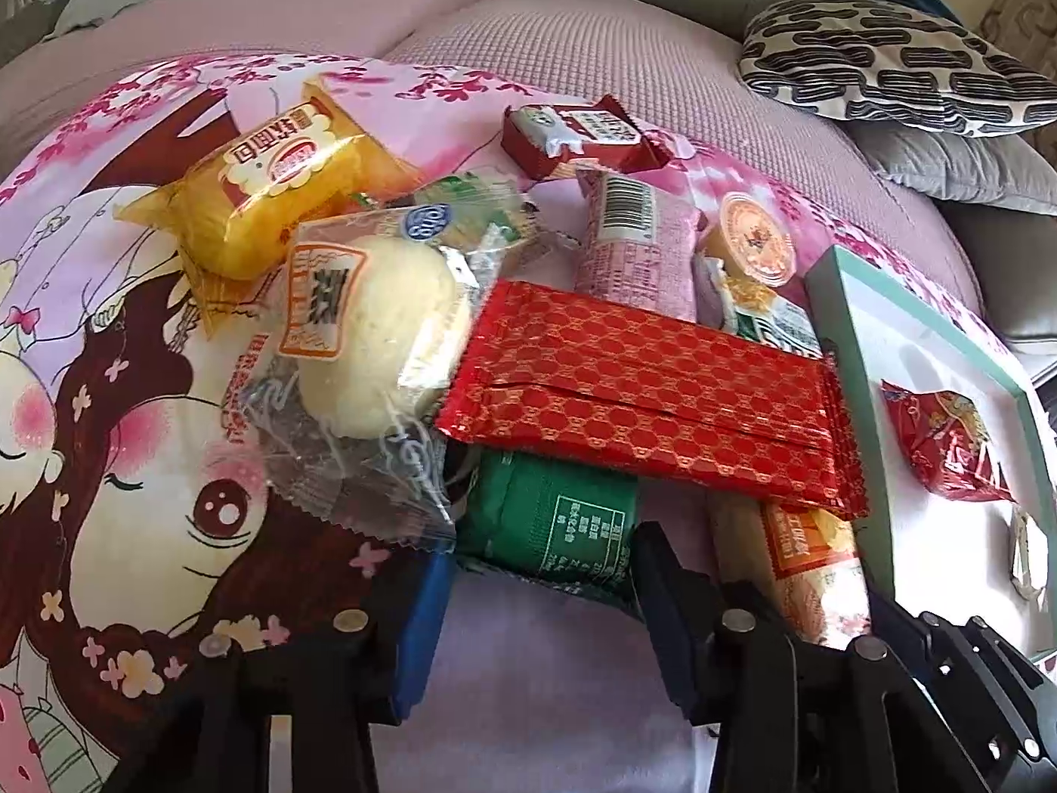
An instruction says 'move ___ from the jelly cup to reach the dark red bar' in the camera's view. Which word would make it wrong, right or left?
Right.
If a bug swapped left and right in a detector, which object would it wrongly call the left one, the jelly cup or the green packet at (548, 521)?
The jelly cup.
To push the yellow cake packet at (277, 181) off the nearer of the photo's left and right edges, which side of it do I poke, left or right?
Right.
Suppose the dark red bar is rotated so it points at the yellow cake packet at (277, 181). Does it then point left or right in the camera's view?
Left.
